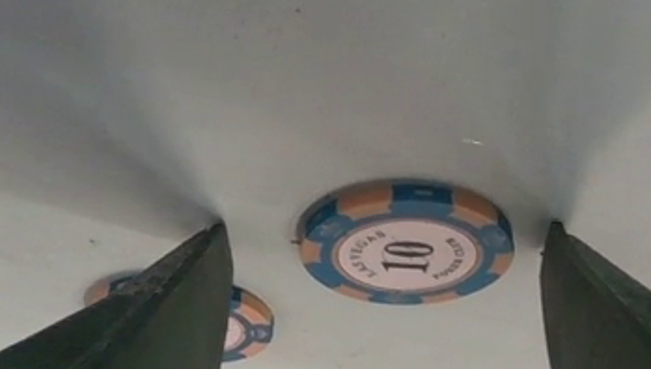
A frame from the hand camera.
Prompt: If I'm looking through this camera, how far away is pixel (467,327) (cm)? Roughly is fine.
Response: It's 18 centimetres away.

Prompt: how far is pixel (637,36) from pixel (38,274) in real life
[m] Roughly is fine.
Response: 0.13 metres

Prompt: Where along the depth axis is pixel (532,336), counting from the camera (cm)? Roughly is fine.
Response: 18 centimetres.

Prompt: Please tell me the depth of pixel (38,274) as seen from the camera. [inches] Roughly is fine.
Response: 7 inches or so.

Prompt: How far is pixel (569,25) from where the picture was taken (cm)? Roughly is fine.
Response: Pixel (569,25) sits about 10 centimetres away.

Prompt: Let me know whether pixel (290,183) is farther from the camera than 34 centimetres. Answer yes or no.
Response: no

